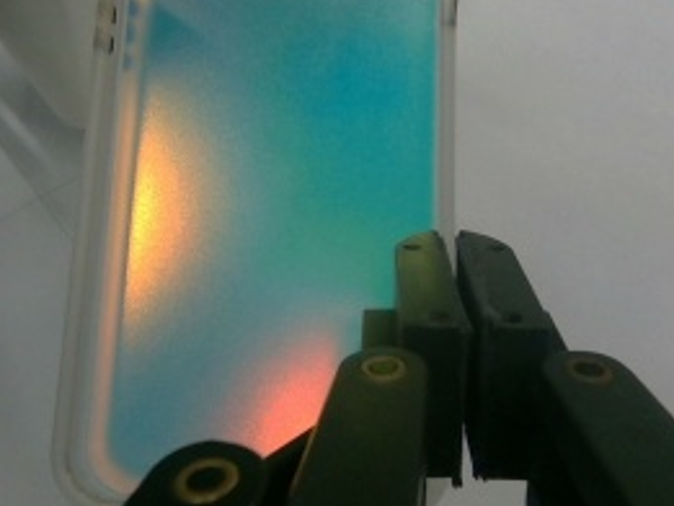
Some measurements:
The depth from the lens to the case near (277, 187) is 0.104 meters.
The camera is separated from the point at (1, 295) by 0.273 meters.
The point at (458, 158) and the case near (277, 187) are 0.207 meters apart.
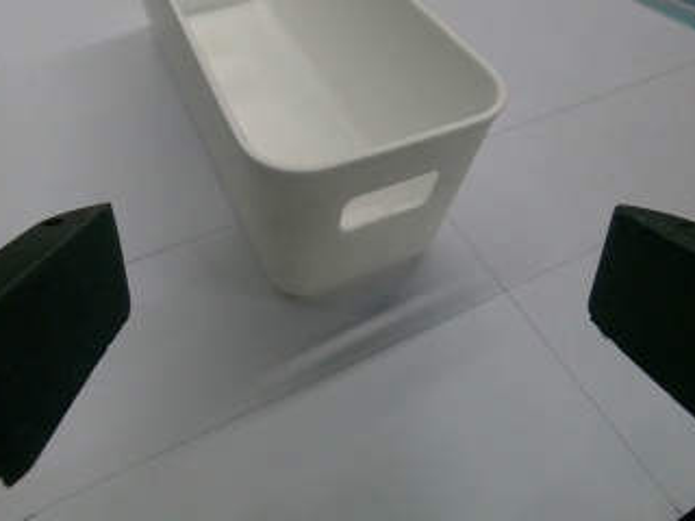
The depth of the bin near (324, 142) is 0.278 meters.
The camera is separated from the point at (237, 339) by 0.208 meters.
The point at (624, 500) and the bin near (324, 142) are 0.222 meters apart.
